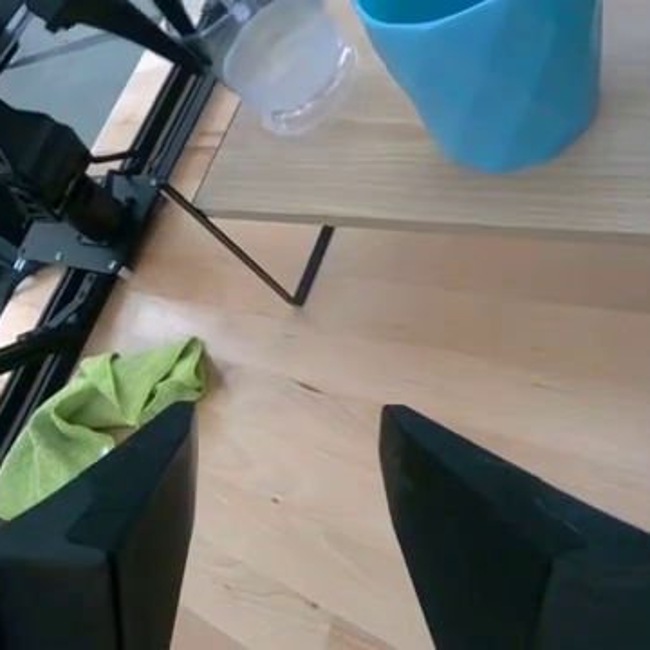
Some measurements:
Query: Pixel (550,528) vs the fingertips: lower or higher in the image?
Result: lower
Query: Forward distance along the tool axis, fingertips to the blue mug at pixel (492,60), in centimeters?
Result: approximately 13.9 cm
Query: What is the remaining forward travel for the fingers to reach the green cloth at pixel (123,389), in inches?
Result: approximately 14.8 in
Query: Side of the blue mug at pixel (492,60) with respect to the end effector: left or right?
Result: right
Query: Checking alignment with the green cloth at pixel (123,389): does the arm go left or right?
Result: left
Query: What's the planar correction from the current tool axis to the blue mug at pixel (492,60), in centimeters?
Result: 8.1 cm right and 7.0 cm up
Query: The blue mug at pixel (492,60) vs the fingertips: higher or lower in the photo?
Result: higher
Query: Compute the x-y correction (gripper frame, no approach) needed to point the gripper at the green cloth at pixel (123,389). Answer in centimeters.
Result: 11.7 cm left and 18.5 cm down
